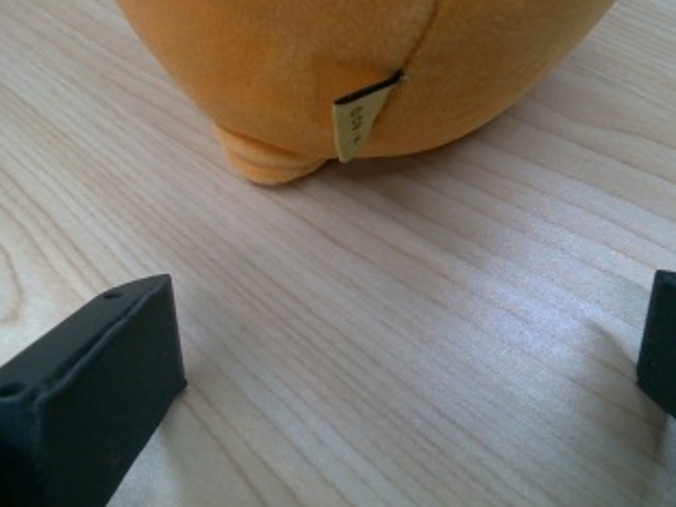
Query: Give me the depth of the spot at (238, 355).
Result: 9.9cm
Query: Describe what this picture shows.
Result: A robot gripper's two dark fingers are open over a light wooden surface, with the bottom of an orange plush toy bearing a small tag just beyond them.
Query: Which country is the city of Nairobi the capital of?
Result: Nairobi is the capital of Kenya.
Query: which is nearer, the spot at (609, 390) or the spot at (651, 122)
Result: the spot at (609, 390)
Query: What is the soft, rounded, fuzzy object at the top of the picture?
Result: It looks like part of a plush toy.
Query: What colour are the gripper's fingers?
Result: Black or very dark grey
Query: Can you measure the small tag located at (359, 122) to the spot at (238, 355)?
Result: 5.3cm
